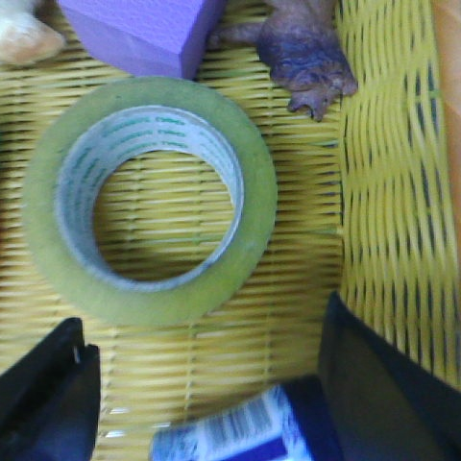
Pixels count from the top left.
Which side of the image would the yellow basket seen at (382, 215) move toward on its way to the yellow tape roll seen at (133, 117), the left or the right?
=> Left.
Please say which way the purple block seen at (145, 37) must be moved horizontally for it to be centred in this photo.
=> Right.
Would a 8 inches gap between the fingers be wide enough for the yellow tape roll seen at (133, 117)?
=> Yes.
in the picture, is the purple block seen at (145, 37) down or up relative to the yellow basket seen at (382, 215)?
=> Up.
